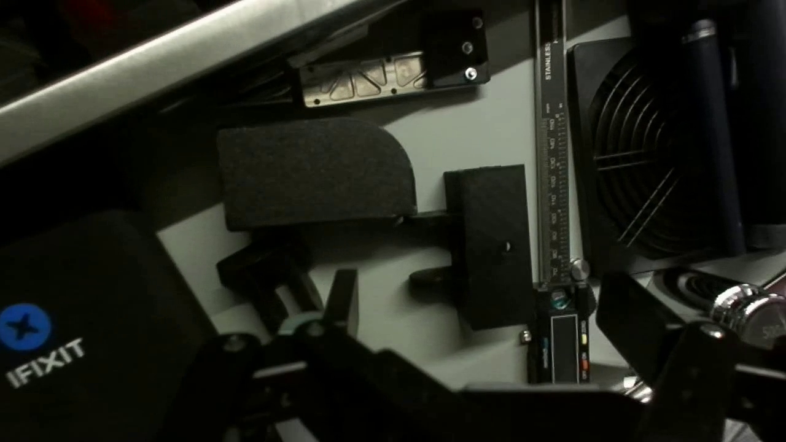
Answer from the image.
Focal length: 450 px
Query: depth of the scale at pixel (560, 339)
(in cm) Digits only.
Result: 24.8
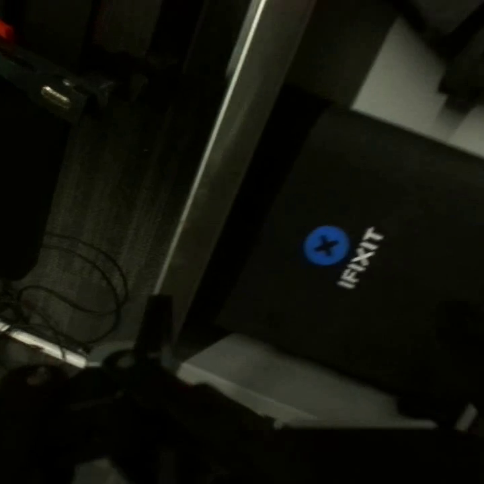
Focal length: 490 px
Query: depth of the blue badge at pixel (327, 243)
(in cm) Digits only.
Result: 24.7
